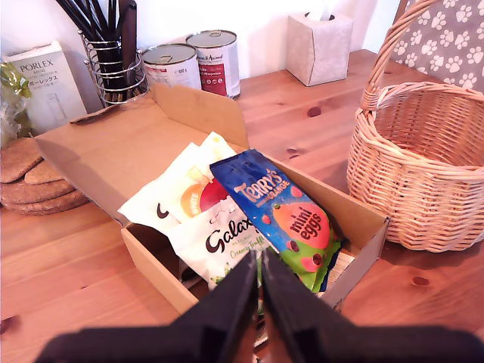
[request] In this picture, how far from the camera is the tissue box? Round it.
[reply] Around 0.71 m
[request] For the log: distance between the grey carton at (x=45, y=83) and the tissue box at (x=319, y=48)? Round it.
[reply] Around 0.52 m
[request] What's the depth to the cream-and-red bag at (x=192, y=190)? Round it.
[reply] Around 0.38 m
[request] Quick check: width of the tissue box? Round it.
[reply] Around 0.15 m
[request] Range to the blue bag at (x=283, y=215)? Round it.
[reply] Around 0.36 m
